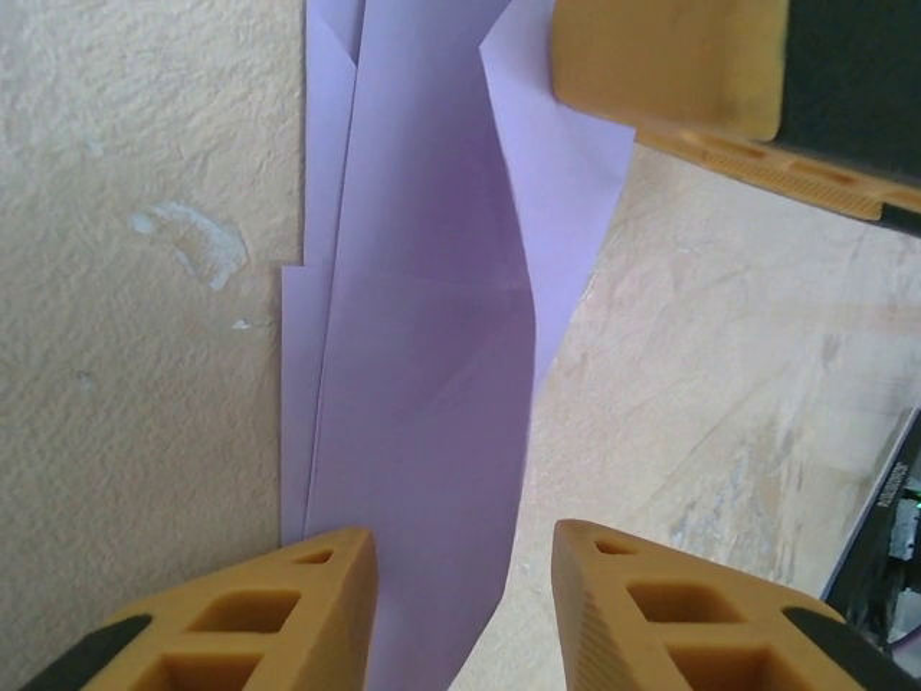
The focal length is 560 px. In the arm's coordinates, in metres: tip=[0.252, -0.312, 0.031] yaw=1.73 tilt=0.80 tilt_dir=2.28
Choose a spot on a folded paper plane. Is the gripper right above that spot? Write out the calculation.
Folded paper plane: at (418, 432)
Going straight down, the gripper lands at: (420, 527)
Offset right in the image ≈ -0.001 m
Offset up in the image ≈ 0.017 m
Image right, in the arm's axes = (cos(yaw), sin(yaw)) = (cos(1.73), sin(1.73)) = (-0.159, 0.987)
Image up, in the arm's axes = (-sin(yaw), cos(yaw)) = (-0.987, -0.159)
Move = offset right × image right + offset up × image up = -0.001 × (-0.159, 0.987) + 0.017 × (-0.987, -0.159) = (-0.017, -0.004) m
Goal = tip + move = (0.252, -0.312) + (-0.017, -0.004) = (0.235, -0.316) m
Distance to move = √((-0.017)² + (-0.004)²) = 0.017 m
Lined up (within 0.02 m)? 0.017 < 0.02, so yes
